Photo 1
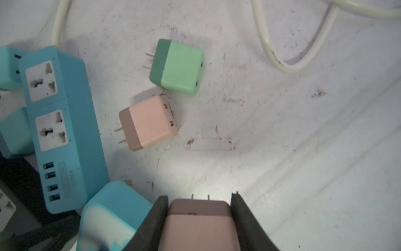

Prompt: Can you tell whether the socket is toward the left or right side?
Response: Left

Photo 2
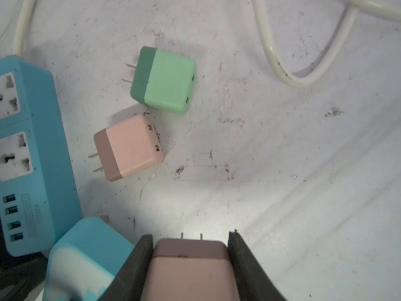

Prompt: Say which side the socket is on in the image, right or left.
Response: Left

